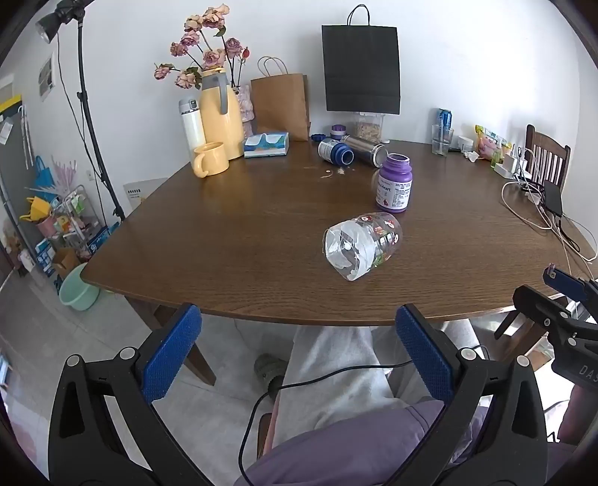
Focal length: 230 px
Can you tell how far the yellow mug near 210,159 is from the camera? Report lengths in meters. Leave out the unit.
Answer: 0.570
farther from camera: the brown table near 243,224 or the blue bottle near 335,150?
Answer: blue bottle
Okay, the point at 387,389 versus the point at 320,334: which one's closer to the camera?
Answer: point at 387,389
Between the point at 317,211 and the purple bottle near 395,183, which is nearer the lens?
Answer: purple bottle near 395,183
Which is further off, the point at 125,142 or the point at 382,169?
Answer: point at 125,142
